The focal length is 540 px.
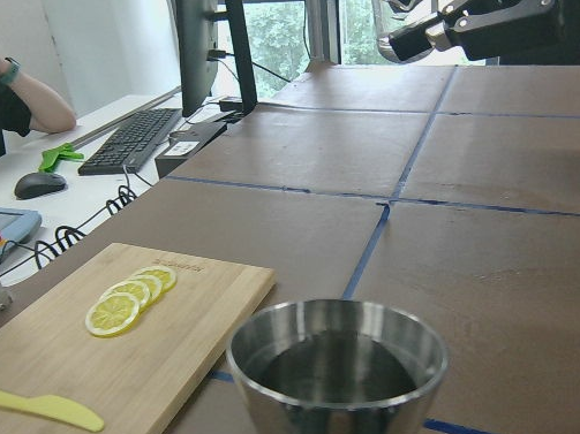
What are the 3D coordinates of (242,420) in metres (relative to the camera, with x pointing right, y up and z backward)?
(-0.041, -0.177, -0.457)

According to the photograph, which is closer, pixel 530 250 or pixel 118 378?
pixel 118 378

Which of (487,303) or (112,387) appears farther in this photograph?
(487,303)

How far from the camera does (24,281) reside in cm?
67.5

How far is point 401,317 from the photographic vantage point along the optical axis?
0.530 feet

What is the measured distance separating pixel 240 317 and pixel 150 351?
9.8 centimetres

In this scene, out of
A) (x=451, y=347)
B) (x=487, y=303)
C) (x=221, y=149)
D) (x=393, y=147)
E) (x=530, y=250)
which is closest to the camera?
(x=451, y=347)

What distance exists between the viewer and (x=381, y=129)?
1.098 m

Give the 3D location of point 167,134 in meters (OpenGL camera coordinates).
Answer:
(-0.334, 0.227, -1.479)

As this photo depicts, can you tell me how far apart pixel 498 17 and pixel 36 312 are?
0.544 metres

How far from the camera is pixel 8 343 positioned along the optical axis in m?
0.553

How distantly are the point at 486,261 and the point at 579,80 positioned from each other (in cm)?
86.5

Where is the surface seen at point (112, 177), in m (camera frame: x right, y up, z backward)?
(-0.422, 0.093, -1.279)

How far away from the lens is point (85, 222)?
1073mm

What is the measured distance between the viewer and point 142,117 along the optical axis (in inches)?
65.00

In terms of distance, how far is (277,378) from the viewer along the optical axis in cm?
16.5

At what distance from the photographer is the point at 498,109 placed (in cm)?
113.8

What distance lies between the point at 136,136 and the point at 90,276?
897mm

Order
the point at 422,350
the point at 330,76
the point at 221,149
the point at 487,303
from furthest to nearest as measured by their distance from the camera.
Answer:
the point at 330,76 > the point at 221,149 > the point at 487,303 > the point at 422,350

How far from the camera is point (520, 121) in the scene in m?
1.061

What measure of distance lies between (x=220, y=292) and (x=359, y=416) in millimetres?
493

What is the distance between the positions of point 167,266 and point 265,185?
0.967 ft
